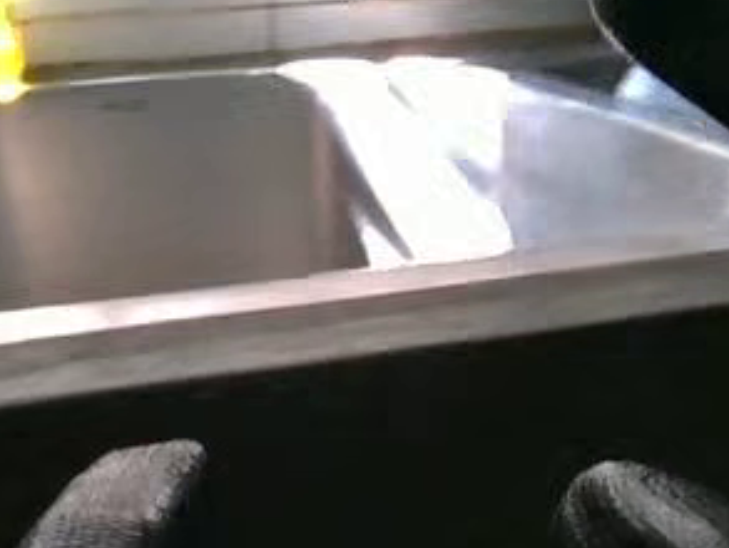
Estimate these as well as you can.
**Question:** Hey, which is nearer the camera, the spot at column 160, row 494 or the spot at column 274, row 115? Reply in plain English.
**Answer:** The spot at column 160, row 494, it seems.

**Question:** Looking at this photo, what's the depth of the spot at column 404, row 472? Reply in plain English.
**Answer:** Estimated at 23.8 centimeters.

**Question:** Depth-wise, which is further back, the spot at column 563, row 180 or the spot at column 369, row 459? Reply in plain English.
**Answer:** the spot at column 563, row 180

**Question:** The spot at column 563, row 180 and the spot at column 274, row 115: distance? Reply in plain English.
**Answer:** About 22.4 centimeters apart.

**Question:** What is the depth value of the spot at column 302, row 444? Reply in plain English.
**Answer:** 22.7 centimeters.

**Question:** How far from the camera would you say the spot at column 68, row 155 is? Reply in plain English.
**Answer:** 67.9 centimeters or so.

